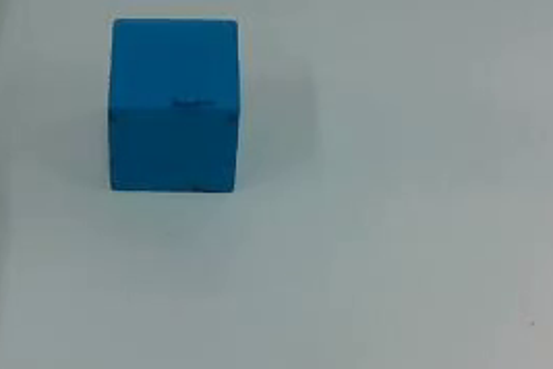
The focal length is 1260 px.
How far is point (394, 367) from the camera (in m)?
0.446
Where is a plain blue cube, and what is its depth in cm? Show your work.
Position in the image: (170, 67)
Endpoints: (173, 21), (173, 189)
Apparent size = 189 - 21 = 168 px
Physical size ≈ 6.5 cm
Depth = focal length * physical size / apparent size = 1260 * 6.5 / 168 = 48.8 cm
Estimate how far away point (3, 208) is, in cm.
49.4
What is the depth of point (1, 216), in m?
0.491
